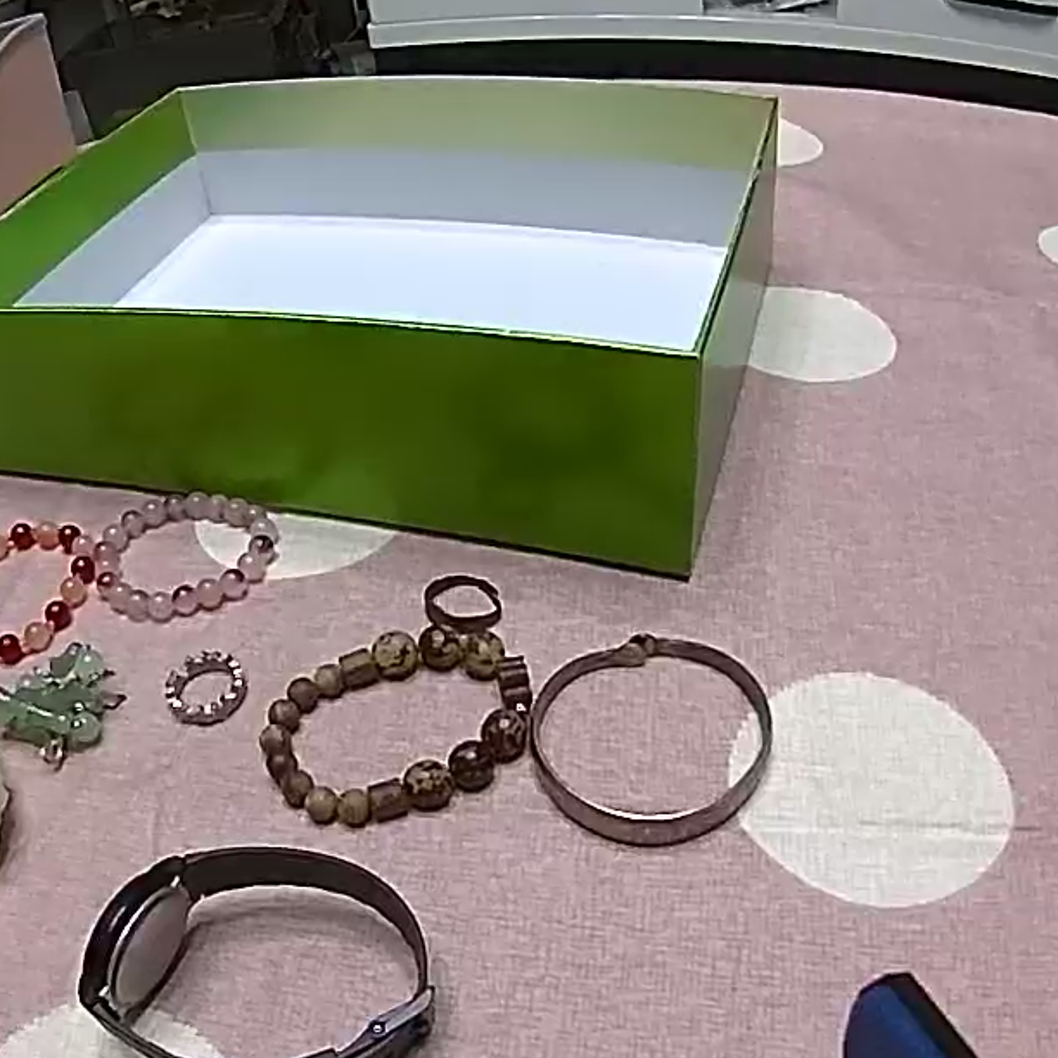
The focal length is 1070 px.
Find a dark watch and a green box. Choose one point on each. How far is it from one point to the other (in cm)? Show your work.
Dark watch: at (137, 939), depth ≈ 21.6 cm
Green box: at (356, 213), depth ≈ 46.5 cm
Difference across the image ≈ 27.7 cm
Depth difference = 46.5 − 21.6 = 24.9 cm
Total distance = √(difference across the image² + depth difference²) = √(27.7² + 24.9²) = 37.2 cm
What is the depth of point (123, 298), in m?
0.449
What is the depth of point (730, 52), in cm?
162.2
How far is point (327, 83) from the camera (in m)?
0.416
